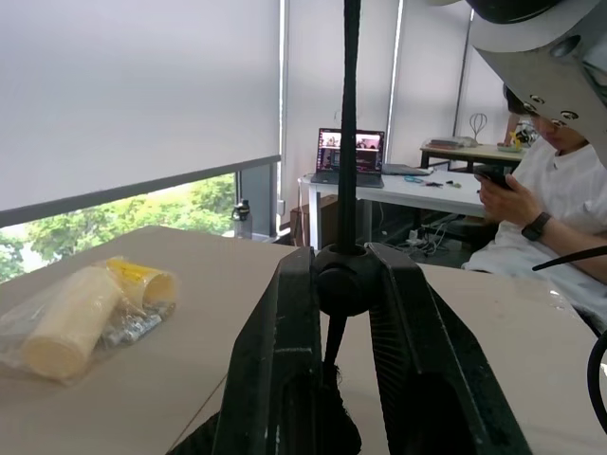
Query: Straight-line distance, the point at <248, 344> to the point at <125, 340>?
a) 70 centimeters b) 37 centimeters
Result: b
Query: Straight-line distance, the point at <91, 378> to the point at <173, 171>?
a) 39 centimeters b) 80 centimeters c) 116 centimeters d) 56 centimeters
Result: b
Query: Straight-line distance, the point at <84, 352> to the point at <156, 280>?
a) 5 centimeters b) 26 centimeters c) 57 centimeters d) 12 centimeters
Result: d
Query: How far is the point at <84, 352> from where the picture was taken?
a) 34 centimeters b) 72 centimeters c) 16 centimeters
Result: a
